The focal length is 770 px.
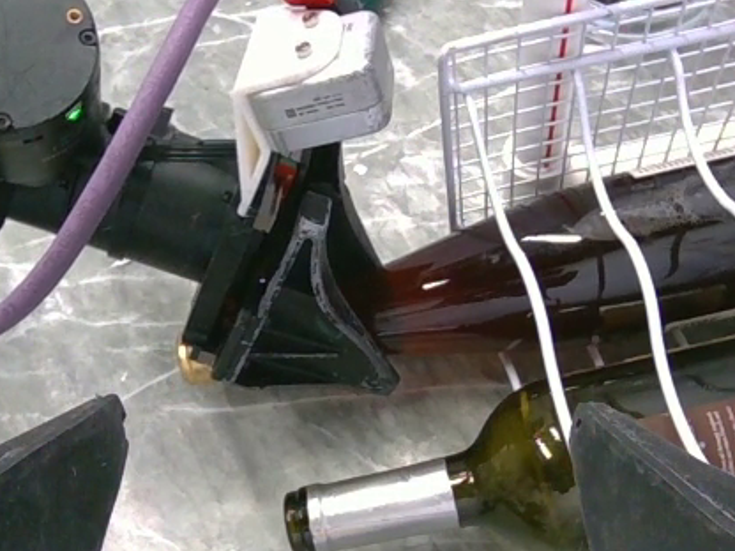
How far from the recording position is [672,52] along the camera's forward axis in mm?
303

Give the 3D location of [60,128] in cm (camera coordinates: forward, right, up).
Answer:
(23.3, -9.2, 4.4)

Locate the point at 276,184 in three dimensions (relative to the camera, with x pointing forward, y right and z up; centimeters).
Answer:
(28.4, -3.3, 3.3)

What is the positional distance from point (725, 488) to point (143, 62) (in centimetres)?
49.2

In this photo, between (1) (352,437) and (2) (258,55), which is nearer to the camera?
(2) (258,55)

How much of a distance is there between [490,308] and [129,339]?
0.200 m

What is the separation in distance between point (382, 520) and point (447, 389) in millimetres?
97

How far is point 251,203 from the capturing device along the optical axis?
0.910 feet

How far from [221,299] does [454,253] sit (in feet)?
0.352

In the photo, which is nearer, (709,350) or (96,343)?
(709,350)

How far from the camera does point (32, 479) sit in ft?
0.360

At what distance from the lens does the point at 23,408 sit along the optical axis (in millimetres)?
402

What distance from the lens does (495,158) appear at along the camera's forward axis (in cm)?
39.1

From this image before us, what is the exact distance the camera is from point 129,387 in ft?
1.314

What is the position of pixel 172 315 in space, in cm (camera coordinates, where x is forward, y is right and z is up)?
(41.8, -10.7, -2.2)

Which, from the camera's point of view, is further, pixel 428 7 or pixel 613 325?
pixel 428 7

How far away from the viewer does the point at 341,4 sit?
26.8cm

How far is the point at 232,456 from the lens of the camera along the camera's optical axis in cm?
37.5

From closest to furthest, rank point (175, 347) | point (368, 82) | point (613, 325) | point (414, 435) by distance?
1. point (368, 82)
2. point (613, 325)
3. point (414, 435)
4. point (175, 347)

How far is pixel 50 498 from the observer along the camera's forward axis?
0.116 meters

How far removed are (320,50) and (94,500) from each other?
0.161 metres

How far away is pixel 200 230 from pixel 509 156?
16.4cm

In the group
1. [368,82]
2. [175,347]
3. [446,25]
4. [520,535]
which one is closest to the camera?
[368,82]
